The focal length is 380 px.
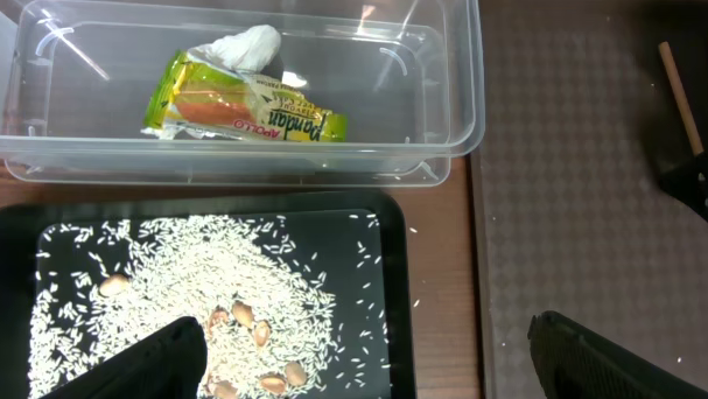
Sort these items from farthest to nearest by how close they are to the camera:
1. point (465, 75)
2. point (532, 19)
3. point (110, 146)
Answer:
point (532, 19) > point (465, 75) > point (110, 146)

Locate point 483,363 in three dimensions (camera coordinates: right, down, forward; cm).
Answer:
(10.4, 13.2, 30.0)

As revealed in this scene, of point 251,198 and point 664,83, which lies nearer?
point 251,198

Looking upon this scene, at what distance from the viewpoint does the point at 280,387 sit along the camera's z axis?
0.913ft

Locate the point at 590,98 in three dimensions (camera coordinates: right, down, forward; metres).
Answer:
(0.219, -0.093, 0.342)

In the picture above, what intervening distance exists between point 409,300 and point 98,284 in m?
0.226

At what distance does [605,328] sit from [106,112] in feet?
1.451

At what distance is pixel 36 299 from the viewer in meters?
0.268

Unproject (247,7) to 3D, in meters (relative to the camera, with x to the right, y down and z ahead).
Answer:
(-0.085, -0.153, 0.304)

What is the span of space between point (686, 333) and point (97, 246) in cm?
49.0

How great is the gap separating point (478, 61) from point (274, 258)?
7.74 inches

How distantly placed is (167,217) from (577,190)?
341 mm

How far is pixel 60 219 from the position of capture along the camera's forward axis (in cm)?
27.5

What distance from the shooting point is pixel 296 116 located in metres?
0.286

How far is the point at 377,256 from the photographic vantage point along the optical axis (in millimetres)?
301

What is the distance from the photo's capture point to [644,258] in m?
0.328

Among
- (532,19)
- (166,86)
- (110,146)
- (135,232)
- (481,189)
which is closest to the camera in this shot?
(110,146)

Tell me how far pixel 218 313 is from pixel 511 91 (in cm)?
30.5

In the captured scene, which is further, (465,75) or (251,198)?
(251,198)

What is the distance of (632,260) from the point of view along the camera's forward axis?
0.326m

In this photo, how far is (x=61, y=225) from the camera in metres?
0.276

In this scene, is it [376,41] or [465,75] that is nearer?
[465,75]

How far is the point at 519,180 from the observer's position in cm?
32.3
